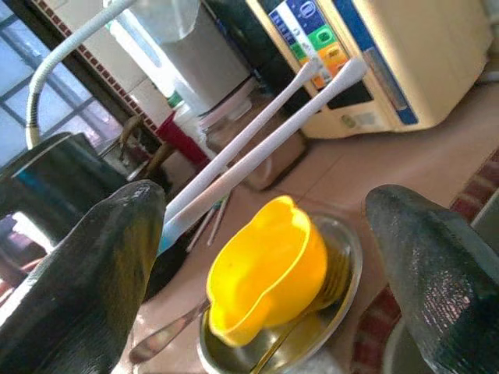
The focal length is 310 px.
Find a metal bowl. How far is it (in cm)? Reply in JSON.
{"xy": [219, 358], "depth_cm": 24.7}
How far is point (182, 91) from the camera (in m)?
0.485
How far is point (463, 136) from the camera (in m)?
0.294
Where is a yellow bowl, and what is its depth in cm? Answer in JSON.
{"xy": [267, 273], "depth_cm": 29.9}
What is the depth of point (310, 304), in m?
0.245
